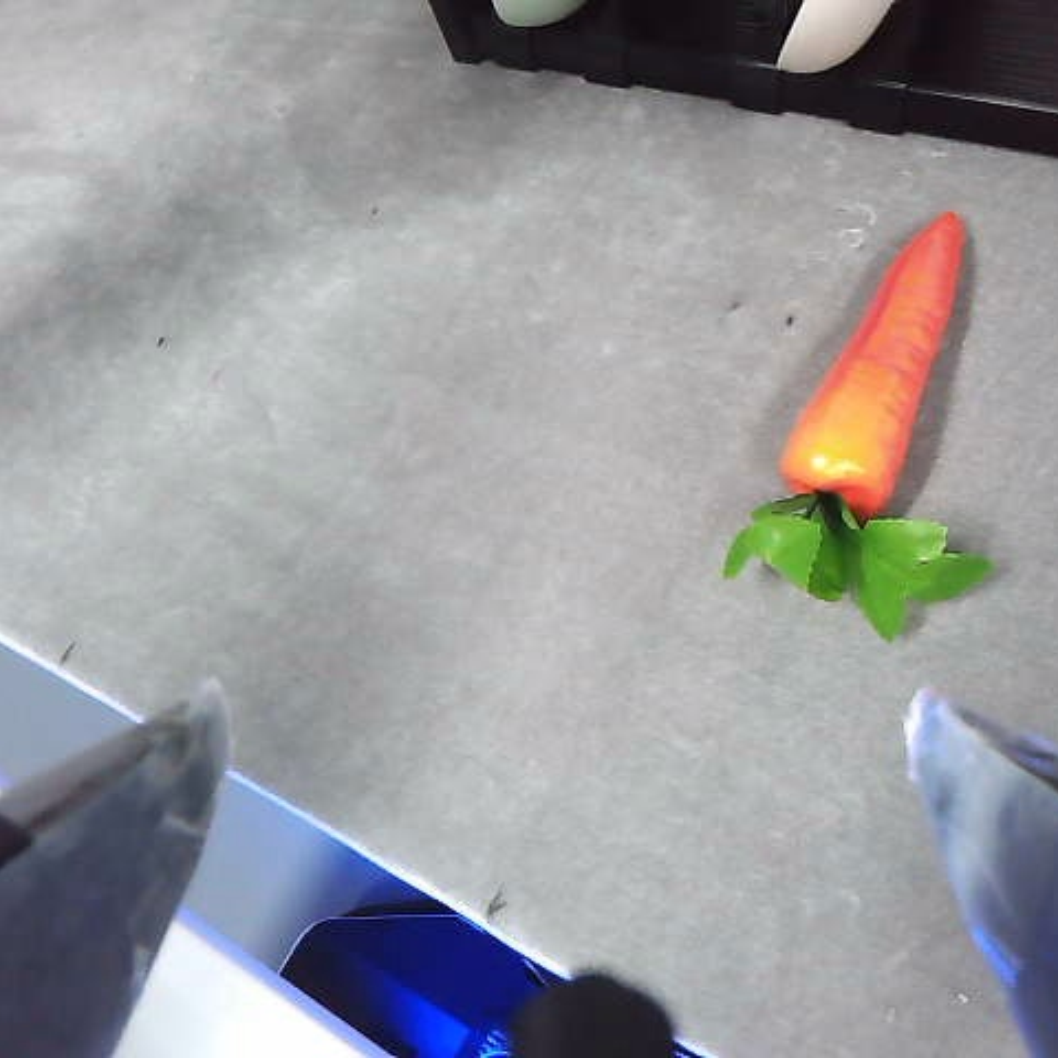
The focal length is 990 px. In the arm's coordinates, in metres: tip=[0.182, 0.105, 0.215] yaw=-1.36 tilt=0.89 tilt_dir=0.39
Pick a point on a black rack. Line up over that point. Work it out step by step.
Black rack: at (984, 71)
Where the gripper would land: (713, 923)
Gap right in the picture ≈ 0.136 m
Gap up in the picture ≈ 0.330 m
Picture right, in the arm's axes = (cos(yaw), sin(yaw)) = (cos(-1.36), sin(-1.36)) = (0.209, -0.978)
Picture up, in the arm's axes = (-sin(yaw), cos(yaw)) = (0.978, 0.209)
Move = gap right * picture right + gap up * picture up = 0.136 * (0.209, -0.978) + 0.330 * (0.978, 0.209) = (0.351, -0.064) m
New position = tip + move = (0.182, 0.105) + (0.351, -0.064) = (0.533, 0.041) m
Length of the move = sqrt(0.351^2 + (-0.064)^2) = 0.357 m
Lined up before the move (within 0.02 m)? 0.357 >= 0.02, so no
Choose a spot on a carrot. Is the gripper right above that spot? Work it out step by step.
Carrot: at (847, 446)
Where the gripper would land: (713, 923)
Gap right in the picture ≈ 0.057 m
Gap up in the picture ≈ 0.143 m
Picture right, in the arm's axes = (cos(yaw), sin(yaw)) = (cos(-1.36), sin(-1.36)) = (0.209, -0.978)
Picture up, in the arm's axes = (-sin(yaw), cos(yaw)) = (0.978, 0.209)
Move = gap right * picture right + gap up * picture up = 0.057 * (0.209, -0.978) + 0.143 * (0.978, 0.209) = (0.152, -0.026) m
New position = tip + move = (0.182, 0.105) + (0.152, -0.026) = (0.334, 0.079) m
Length of the move = sqrt(0.152^2 + (-0.026)^2) = 0.154 m
Lined up (within 0.02 m)? 0.154 >= 0.02, so no
